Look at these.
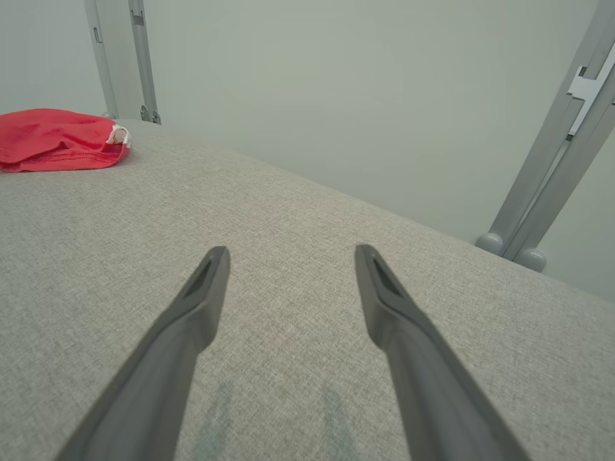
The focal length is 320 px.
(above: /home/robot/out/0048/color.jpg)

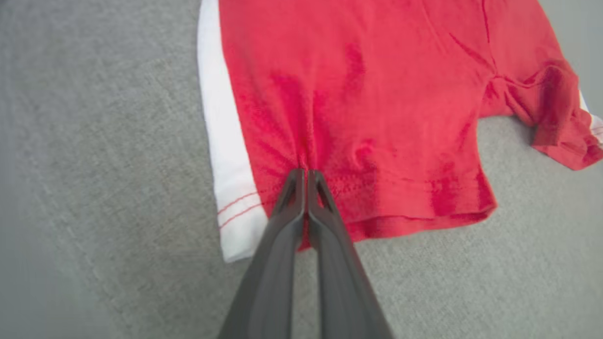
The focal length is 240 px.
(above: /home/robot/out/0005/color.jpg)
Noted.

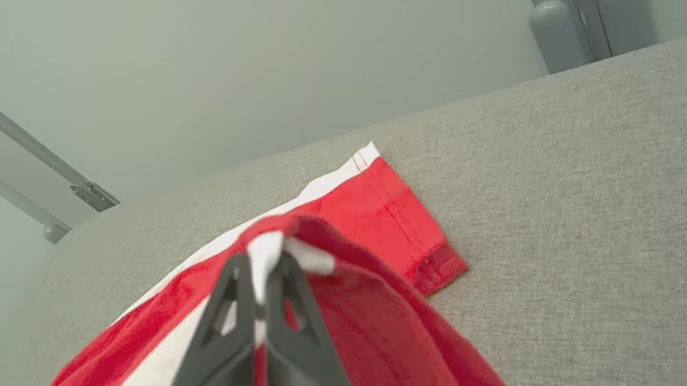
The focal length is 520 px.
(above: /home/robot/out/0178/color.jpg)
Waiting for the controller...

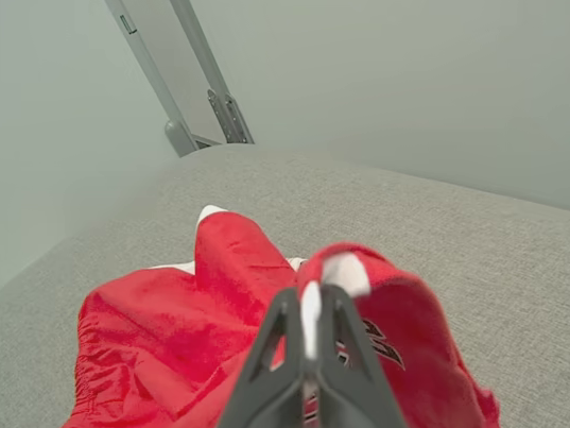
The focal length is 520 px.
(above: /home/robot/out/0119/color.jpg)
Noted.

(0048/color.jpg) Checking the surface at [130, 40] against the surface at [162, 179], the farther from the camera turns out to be the surface at [130, 40].
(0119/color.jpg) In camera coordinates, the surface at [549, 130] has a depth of 62.7cm.
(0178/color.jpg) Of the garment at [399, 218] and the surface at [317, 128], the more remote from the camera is the surface at [317, 128].
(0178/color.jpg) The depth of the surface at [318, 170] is 38.7cm.
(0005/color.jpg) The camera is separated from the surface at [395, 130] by 10.8cm.
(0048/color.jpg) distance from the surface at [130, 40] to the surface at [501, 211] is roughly 97.5cm
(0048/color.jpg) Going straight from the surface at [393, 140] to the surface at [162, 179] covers 40.4cm.
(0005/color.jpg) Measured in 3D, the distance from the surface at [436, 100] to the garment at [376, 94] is 3.3cm.
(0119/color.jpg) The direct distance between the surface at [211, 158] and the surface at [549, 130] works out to 40.3cm.
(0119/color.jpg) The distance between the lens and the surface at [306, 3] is 79.2cm.
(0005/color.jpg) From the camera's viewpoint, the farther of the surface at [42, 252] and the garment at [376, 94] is the garment at [376, 94].
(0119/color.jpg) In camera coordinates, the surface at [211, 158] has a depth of 62.6cm.
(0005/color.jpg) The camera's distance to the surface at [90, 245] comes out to 6.9cm.
